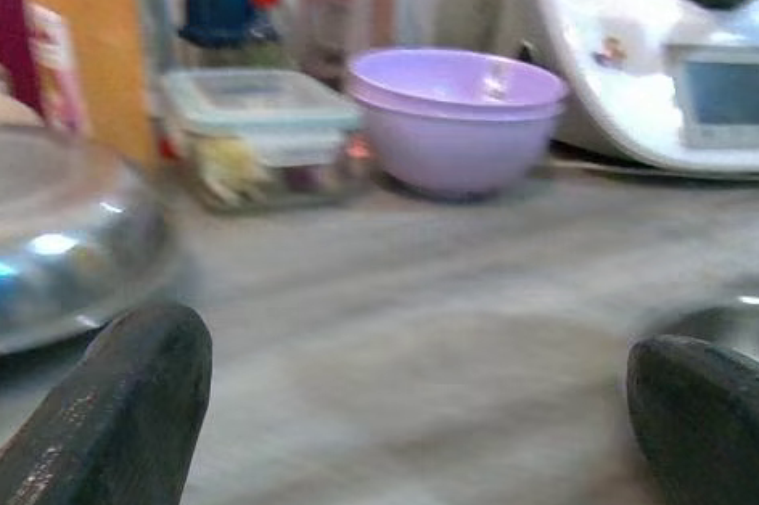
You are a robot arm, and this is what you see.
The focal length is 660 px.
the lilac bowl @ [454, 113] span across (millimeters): 120
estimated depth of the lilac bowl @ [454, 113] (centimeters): 38
